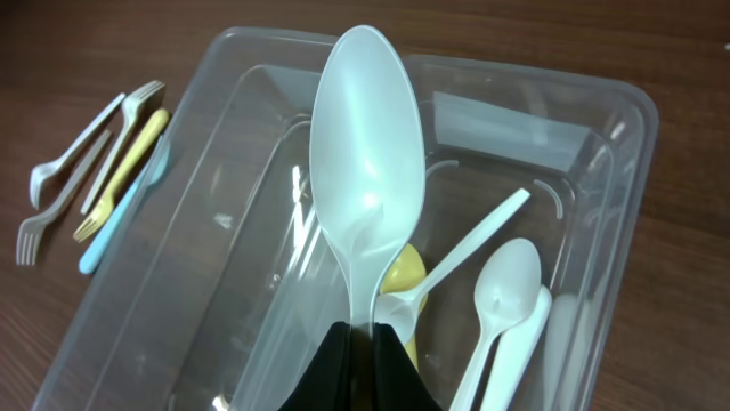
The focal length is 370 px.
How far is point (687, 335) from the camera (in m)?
0.210
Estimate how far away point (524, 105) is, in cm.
19.9
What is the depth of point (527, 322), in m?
0.228
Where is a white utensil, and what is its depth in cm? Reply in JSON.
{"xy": [508, 283], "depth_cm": 23.9}
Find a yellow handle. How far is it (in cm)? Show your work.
Pixel: (155, 125)
Edges: (108, 194), (165, 111)
Apparent span = sqrt((165 - 108)^2 + (194 - 111)^2) = 101 px
Actual span ≈ 10.5 cm
Distance = focal length * actual span / apparent span = 370 * 10.5 / 101 = 38.5 cm
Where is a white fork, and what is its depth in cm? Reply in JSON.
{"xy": [145, 98], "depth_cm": 40.3}
